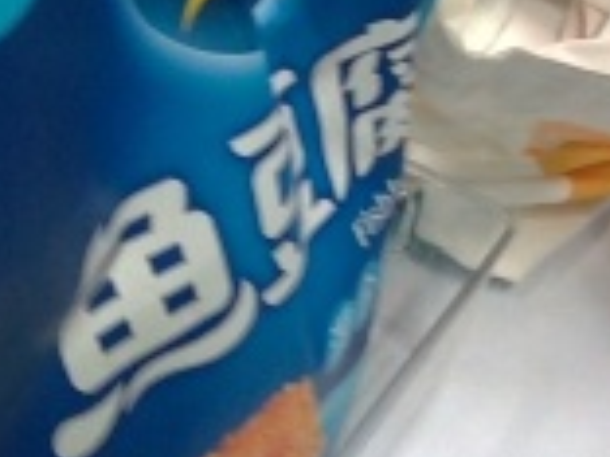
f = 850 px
* **sensor-to-pouch near (x=201, y=220) distance (m):** 0.143
* **camera depth of the point at (x=334, y=310) (m):** 0.185
* **the point at (x=314, y=365) vs the point at (x=146, y=68) depth delta (m):** 0.055
* **the point at (x=420, y=369) distance from viewpoint (m):** 0.324
* **the point at (x=396, y=267) depth value (m):** 0.360
* **sensor-to-point at (x=322, y=224) distance (m):** 0.183
